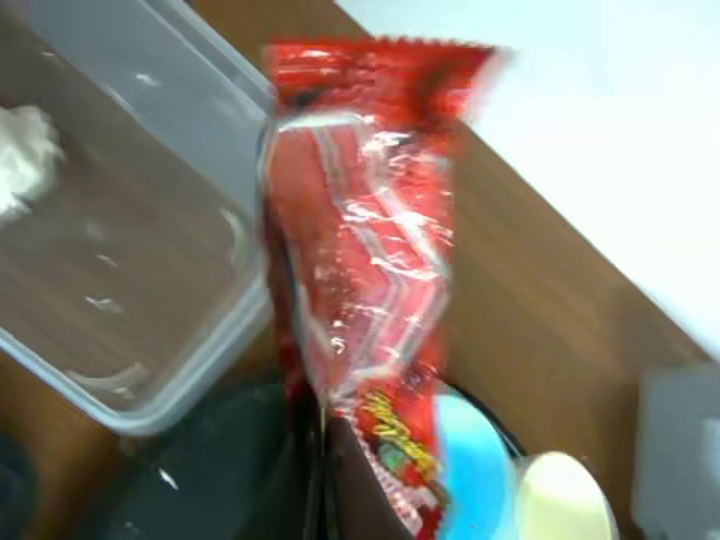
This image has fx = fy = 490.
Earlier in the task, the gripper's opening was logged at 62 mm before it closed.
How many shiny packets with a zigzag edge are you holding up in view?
One
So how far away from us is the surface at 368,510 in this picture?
6.0cm.
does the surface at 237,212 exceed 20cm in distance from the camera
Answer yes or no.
Yes.
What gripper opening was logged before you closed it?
62 mm
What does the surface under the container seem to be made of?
Brown wood or wood-look material
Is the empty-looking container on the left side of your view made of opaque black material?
No, the container on the left is see-through.
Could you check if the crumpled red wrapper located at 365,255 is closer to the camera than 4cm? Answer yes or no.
No.
